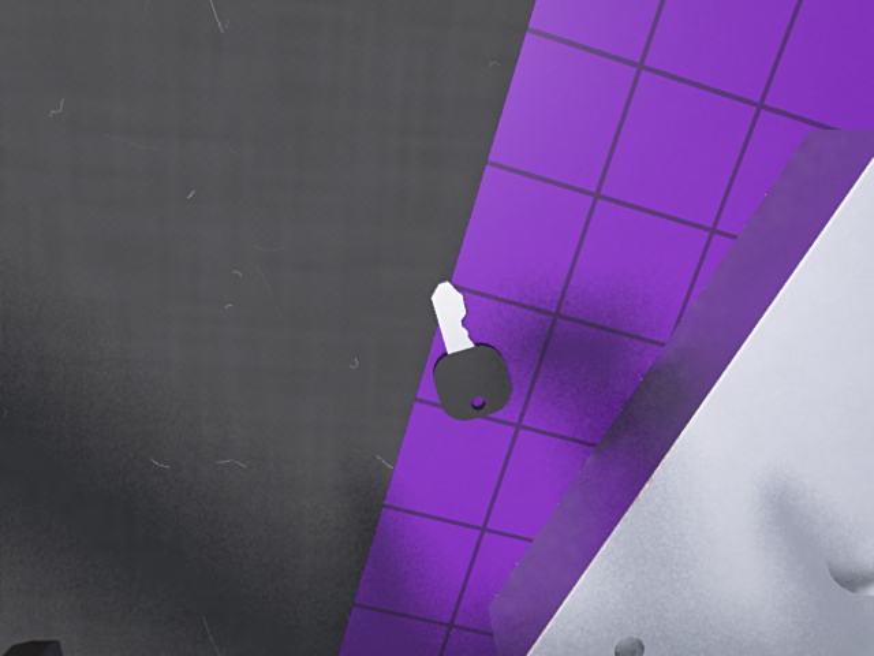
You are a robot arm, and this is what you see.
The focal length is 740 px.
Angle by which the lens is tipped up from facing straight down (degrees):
15
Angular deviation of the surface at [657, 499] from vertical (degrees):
90
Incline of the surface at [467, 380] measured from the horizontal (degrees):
0
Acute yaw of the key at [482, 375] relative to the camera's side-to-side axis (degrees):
74
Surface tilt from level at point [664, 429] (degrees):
90
